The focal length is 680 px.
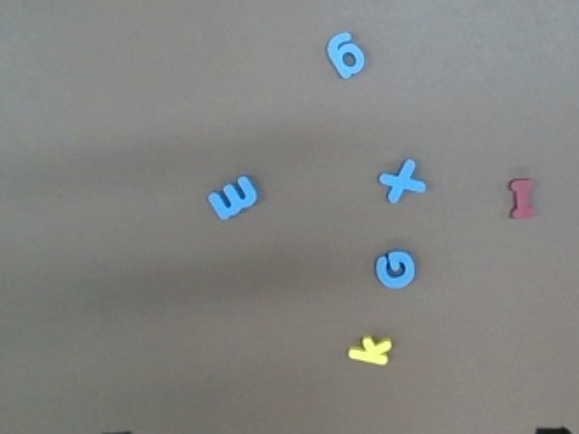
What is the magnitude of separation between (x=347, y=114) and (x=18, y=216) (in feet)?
0.93

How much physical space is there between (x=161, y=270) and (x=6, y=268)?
13.1cm

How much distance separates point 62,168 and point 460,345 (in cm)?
36.1

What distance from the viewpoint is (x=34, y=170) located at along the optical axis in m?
0.58

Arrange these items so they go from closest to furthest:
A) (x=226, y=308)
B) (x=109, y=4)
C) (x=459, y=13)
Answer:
1. (x=459, y=13)
2. (x=109, y=4)
3. (x=226, y=308)

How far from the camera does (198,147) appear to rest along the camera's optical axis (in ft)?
1.83

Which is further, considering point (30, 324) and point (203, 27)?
point (30, 324)

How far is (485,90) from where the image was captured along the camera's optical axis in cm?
51.7

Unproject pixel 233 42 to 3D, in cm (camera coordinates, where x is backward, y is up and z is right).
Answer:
(-53.6, 13.6, -4.2)

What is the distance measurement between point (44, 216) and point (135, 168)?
0.287ft

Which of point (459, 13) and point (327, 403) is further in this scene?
point (327, 403)

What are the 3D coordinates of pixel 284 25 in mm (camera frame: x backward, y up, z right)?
(-528, 149, -3)

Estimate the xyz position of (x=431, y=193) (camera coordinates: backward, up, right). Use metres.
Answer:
(-0.541, 0.019, 0.116)

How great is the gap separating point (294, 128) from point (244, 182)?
6.0 cm

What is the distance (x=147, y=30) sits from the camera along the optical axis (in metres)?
0.54

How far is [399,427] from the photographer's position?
0.59m

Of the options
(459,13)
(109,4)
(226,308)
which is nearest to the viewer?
(459,13)

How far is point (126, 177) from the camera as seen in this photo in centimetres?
57.1

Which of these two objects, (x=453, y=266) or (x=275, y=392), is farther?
(x=275, y=392)

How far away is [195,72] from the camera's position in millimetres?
545

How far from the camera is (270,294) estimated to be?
1.896ft

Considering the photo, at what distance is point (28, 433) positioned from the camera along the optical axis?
25.02 inches

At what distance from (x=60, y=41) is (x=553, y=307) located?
17.87 inches
